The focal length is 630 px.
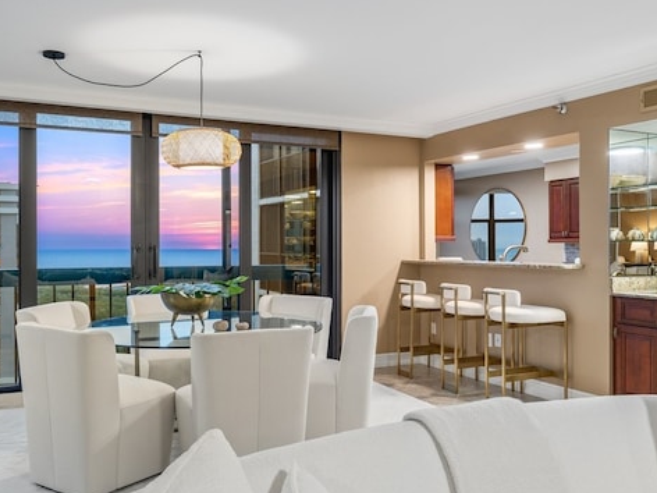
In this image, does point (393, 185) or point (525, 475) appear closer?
point (525, 475)

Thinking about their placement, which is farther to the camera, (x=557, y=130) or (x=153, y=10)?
(x=557, y=130)

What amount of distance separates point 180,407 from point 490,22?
268 centimetres

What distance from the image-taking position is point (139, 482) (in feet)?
10.7

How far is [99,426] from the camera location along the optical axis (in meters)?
3.00

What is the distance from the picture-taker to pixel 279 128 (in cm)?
601

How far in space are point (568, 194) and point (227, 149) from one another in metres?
5.28

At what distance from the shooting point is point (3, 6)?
10.5 ft

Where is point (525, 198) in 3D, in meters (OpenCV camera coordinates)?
(2.87, -0.70, 9.23)

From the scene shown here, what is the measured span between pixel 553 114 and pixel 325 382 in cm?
307

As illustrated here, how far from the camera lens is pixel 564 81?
474cm

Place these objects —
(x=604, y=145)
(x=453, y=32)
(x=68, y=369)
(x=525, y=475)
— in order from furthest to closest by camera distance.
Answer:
1. (x=604, y=145)
2. (x=453, y=32)
3. (x=68, y=369)
4. (x=525, y=475)

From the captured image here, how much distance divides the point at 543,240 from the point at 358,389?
6224mm

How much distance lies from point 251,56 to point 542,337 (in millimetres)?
3282

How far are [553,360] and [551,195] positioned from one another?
3.53 m

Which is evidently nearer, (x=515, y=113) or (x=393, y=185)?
(x=515, y=113)

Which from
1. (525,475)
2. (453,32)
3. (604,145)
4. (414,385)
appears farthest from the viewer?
(414,385)

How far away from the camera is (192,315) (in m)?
3.87

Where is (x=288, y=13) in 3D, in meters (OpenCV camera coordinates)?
(-0.21, -1.23, 3.32)

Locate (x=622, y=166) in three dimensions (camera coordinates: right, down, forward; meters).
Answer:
(2.23, -0.61, 4.79)

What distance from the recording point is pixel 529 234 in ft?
30.4

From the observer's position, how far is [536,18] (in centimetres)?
342

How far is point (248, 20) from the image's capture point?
343cm
